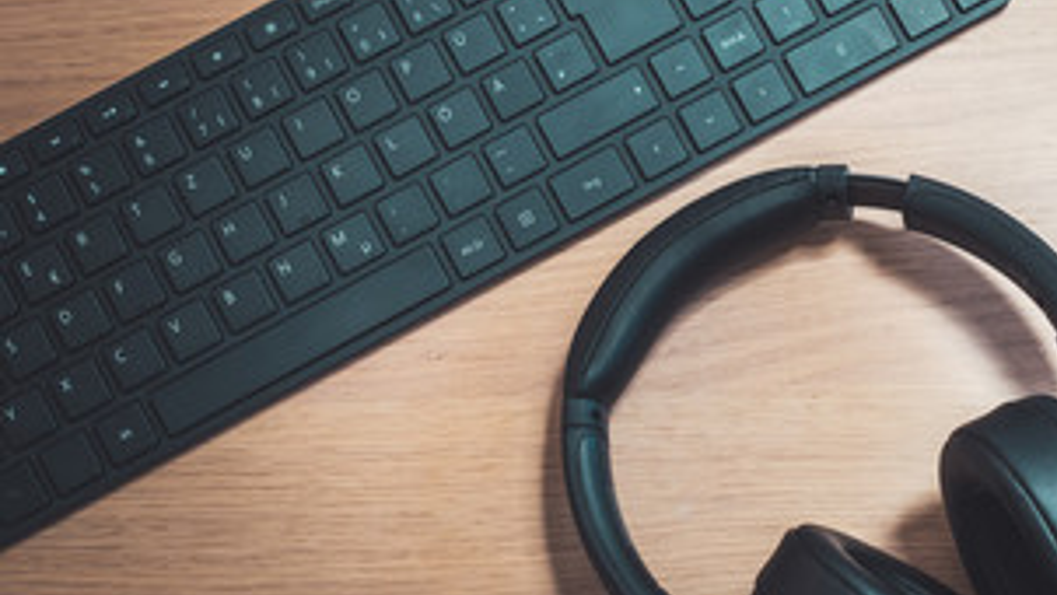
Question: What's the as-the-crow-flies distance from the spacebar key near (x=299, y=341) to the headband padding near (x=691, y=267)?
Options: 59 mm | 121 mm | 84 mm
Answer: 121 mm

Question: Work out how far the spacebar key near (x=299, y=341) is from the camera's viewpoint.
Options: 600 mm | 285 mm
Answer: 600 mm

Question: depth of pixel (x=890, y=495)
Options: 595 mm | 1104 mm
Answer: 595 mm

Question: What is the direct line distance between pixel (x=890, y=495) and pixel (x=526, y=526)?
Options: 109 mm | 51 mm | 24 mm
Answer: 109 mm

